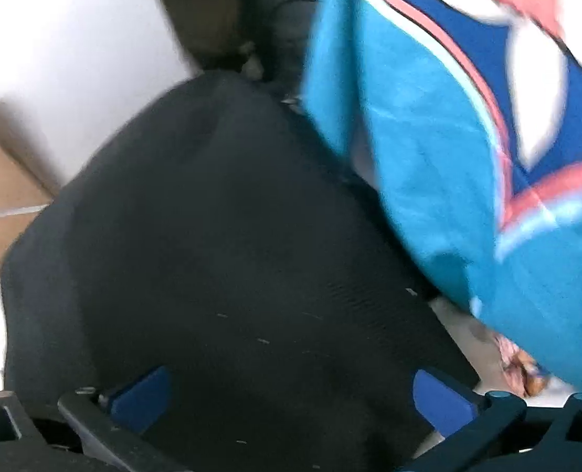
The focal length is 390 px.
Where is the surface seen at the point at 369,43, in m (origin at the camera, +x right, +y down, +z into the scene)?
(0.043, -0.109, 0.197)

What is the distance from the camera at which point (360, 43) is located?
20.2 centimetres

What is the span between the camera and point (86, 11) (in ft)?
0.938

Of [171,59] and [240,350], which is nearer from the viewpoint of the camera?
[240,350]

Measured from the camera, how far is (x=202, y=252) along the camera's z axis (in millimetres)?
231

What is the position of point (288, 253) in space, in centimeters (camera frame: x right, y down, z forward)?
(-0.2, 1.0, 22.6)

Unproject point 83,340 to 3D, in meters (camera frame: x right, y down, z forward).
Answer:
(-0.128, 0.061, 0.209)

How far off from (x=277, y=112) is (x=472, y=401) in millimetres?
244

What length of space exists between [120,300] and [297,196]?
127 millimetres

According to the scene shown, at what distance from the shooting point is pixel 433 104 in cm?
18.5

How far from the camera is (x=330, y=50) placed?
221 mm

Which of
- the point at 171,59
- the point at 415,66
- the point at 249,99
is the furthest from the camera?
the point at 171,59

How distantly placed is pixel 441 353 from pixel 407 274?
54 millimetres

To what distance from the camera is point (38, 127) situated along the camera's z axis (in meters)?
0.333

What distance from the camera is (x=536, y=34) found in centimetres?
10.7

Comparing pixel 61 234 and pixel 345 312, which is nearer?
pixel 345 312

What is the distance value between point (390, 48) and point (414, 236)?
0.381ft

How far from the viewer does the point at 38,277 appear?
24.2 cm

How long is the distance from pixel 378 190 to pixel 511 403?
7.67 inches

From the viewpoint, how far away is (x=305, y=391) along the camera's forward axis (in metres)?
0.194

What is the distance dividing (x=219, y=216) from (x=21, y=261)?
17.1 cm

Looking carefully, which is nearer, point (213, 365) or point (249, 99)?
point (213, 365)

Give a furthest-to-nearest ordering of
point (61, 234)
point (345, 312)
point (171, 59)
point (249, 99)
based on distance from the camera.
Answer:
1. point (171, 59)
2. point (249, 99)
3. point (61, 234)
4. point (345, 312)
